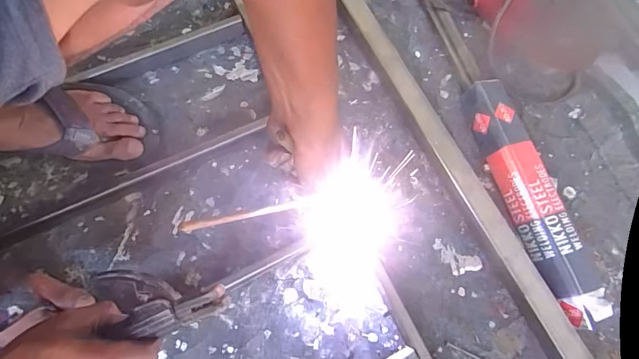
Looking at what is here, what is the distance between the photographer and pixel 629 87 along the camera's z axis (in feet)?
1.950

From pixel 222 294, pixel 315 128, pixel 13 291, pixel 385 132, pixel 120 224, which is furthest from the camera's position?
pixel 385 132

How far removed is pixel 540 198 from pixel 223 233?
1.363 ft

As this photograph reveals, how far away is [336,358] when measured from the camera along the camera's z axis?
0.467 metres

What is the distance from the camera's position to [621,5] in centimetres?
63.2

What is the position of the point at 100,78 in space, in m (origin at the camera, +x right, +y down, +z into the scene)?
(-0.320, -0.149, 0.558)

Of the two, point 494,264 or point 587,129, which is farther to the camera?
point 587,129

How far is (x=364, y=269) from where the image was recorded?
502 mm

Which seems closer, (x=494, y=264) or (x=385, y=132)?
(x=494, y=264)

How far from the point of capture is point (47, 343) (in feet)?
1.055

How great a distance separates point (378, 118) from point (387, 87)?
62 millimetres

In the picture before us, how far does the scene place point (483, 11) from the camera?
0.624 m

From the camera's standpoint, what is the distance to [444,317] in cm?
48.2

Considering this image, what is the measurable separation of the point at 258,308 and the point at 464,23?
54.6 cm

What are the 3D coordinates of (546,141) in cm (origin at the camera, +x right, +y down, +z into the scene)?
(33.7, -5.6, 56.8)

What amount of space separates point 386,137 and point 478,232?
182 mm

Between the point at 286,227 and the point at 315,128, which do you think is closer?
the point at 315,128

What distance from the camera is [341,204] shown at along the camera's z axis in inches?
20.41

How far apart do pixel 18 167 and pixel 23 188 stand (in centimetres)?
4.0

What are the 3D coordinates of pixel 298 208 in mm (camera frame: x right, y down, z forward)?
(-29, 39, 515)

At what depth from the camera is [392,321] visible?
1.586ft

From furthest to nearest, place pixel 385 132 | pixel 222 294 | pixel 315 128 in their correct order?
pixel 385 132 → pixel 222 294 → pixel 315 128

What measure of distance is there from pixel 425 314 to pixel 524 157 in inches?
9.73
